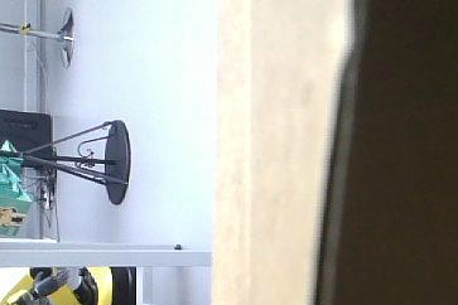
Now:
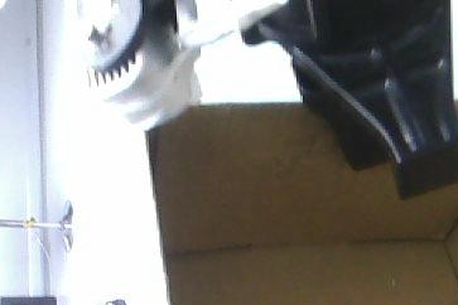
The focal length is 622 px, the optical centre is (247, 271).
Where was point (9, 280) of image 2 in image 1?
[2, 92]
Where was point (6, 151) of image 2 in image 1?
out of view
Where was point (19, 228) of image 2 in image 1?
[14, 34]
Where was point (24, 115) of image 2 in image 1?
out of view
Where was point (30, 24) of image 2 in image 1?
out of view
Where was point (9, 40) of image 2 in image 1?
out of view
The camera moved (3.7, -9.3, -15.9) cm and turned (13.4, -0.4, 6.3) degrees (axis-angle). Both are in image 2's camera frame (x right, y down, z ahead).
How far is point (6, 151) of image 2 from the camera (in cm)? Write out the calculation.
Same point in image 1: out of view, so can't triangulate
Estimated depth ≈ 504.7 cm
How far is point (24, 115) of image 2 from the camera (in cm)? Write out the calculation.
Same point in image 1: out of view, so can't triangulate
Estimated depth ≈ 512.2 cm
